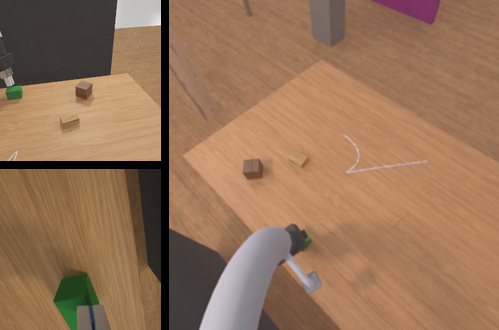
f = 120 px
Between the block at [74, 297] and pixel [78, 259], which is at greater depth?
pixel [78, 259]

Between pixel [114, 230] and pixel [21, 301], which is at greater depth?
pixel [21, 301]

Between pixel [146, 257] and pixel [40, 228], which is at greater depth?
pixel [146, 257]

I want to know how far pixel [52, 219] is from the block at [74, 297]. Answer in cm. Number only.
8.8

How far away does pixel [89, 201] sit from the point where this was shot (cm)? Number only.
12.3

